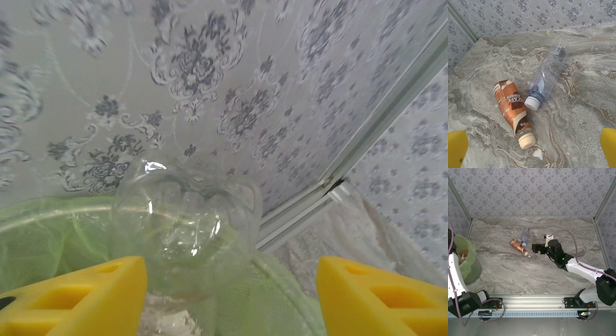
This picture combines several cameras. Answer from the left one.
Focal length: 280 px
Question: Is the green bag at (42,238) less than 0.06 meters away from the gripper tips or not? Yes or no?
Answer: No.

